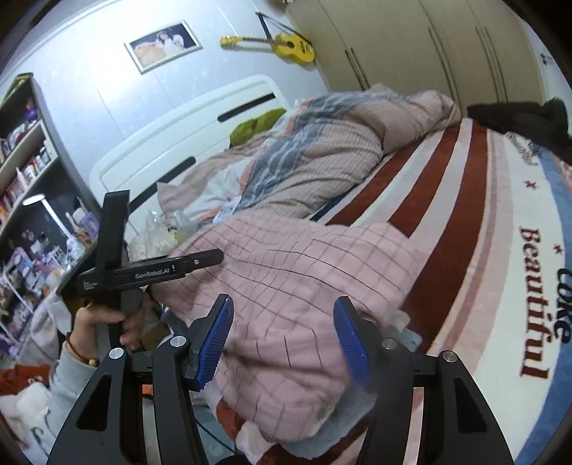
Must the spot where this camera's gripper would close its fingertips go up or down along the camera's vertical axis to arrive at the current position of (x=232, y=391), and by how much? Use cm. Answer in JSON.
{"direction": "down", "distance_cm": 6.0}

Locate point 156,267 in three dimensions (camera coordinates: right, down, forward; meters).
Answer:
(-0.116, 0.022, 0.181)

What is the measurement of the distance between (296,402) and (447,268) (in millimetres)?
318

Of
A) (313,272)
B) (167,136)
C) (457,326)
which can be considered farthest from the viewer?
(167,136)

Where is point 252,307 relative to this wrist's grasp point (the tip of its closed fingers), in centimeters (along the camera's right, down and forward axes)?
(-2.3, 1.0, 2.7)

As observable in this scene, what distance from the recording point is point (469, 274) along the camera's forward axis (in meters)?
0.246

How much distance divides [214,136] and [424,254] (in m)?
1.315

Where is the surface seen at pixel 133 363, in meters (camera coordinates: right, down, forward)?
(-0.059, 0.048, 0.063)

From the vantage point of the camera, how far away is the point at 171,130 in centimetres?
107.0

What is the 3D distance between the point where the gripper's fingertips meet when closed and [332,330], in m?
0.034

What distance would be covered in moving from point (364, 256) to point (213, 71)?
1.749m

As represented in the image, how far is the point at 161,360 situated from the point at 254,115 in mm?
1598

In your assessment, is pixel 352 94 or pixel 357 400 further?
pixel 352 94

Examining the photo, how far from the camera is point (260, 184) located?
0.742m

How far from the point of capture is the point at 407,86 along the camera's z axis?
4.132ft

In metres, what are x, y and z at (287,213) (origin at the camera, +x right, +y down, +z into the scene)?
(0.016, -0.085, 0.612)

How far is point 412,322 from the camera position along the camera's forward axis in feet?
0.818

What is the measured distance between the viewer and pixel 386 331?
196mm

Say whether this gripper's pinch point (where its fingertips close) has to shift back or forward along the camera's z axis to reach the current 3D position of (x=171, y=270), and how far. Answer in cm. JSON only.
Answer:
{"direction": "forward", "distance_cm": 5.9}

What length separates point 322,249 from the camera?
0.521 feet

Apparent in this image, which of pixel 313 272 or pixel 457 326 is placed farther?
pixel 457 326

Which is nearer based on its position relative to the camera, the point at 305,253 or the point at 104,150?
the point at 305,253

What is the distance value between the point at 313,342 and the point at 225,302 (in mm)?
52

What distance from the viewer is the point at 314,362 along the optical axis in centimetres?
10.1

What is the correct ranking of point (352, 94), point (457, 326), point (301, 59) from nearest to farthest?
point (457, 326) < point (352, 94) < point (301, 59)

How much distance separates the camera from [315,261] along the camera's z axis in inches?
5.97

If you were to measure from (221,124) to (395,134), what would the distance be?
3.491ft
